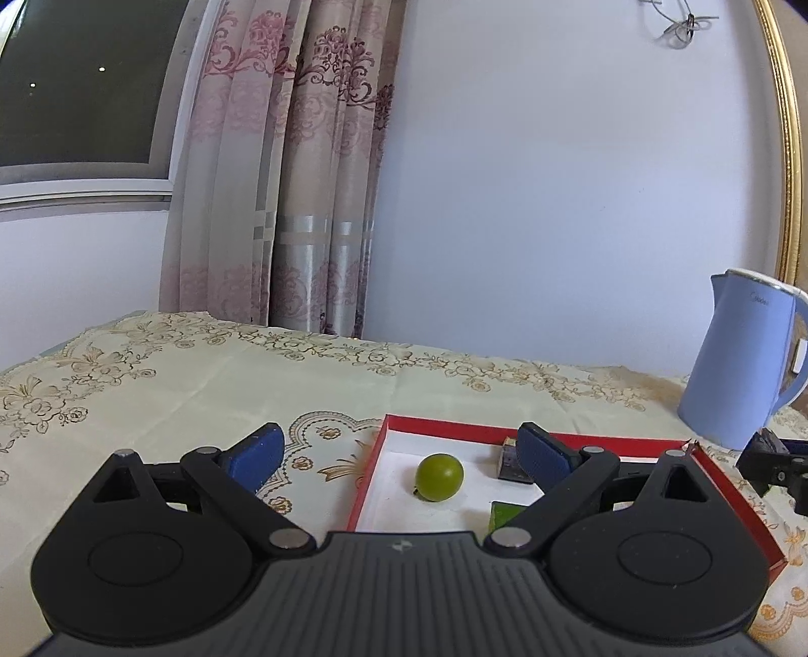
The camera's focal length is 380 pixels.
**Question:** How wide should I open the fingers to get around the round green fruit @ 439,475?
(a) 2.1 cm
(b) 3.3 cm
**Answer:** (b)

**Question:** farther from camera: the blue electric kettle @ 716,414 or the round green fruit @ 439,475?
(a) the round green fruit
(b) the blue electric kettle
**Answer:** (b)

